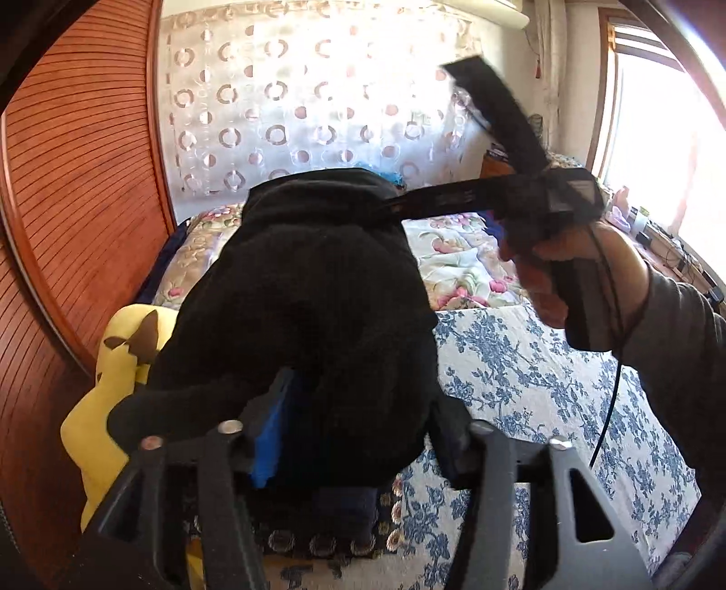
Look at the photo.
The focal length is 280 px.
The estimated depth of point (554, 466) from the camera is 5 centimetres.
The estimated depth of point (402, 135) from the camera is 159 centimetres.
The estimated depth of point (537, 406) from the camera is 24 centimetres.
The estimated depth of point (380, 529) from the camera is 13 centimetres.
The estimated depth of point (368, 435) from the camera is 10 centimetres.
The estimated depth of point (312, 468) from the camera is 10 centimetres.
